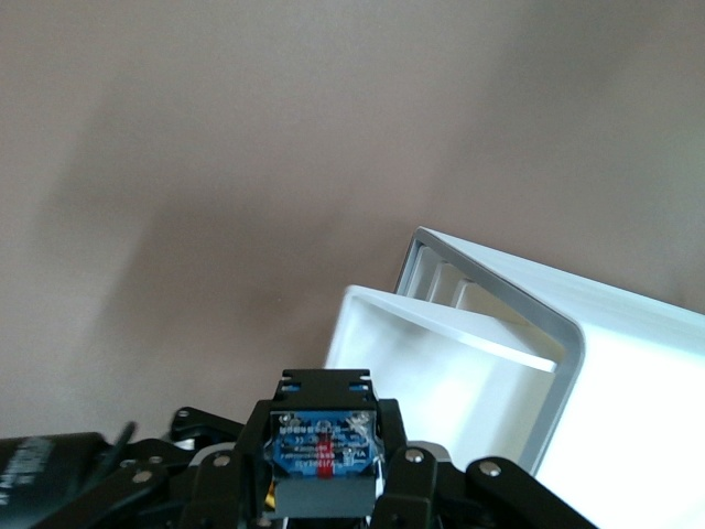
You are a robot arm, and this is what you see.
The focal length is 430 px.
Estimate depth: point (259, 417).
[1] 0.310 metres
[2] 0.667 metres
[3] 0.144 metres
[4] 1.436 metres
[3]
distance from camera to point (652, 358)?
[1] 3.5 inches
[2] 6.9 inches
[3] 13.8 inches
[2]
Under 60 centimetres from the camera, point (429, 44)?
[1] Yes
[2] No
[1]
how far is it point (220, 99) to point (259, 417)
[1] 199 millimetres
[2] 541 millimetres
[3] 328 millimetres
[3]
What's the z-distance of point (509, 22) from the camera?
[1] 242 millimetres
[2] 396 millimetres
[2]
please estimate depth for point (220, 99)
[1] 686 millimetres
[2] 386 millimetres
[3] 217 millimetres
[2]
